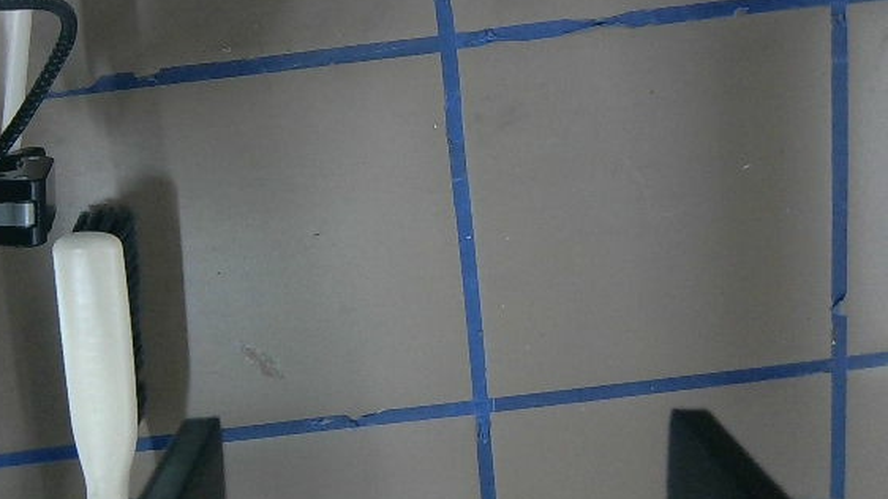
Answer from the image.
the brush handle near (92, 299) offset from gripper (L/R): 6.9 inches left
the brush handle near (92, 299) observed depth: 16.1 inches
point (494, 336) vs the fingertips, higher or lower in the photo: higher
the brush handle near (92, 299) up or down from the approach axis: down
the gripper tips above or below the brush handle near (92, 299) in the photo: below
